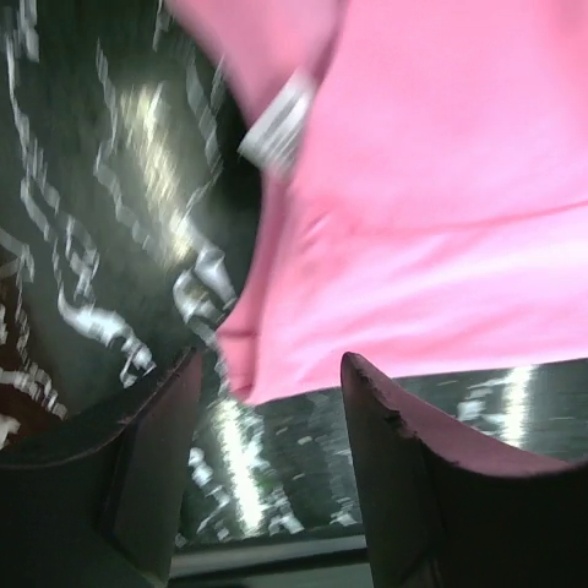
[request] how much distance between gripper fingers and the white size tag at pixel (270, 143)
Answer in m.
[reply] 0.084
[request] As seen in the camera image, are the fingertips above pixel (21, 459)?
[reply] yes
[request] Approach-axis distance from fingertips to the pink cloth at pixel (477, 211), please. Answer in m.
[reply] 0.075
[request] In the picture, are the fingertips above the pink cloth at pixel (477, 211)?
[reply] no
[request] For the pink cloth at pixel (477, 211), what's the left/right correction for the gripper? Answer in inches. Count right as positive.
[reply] 3.4
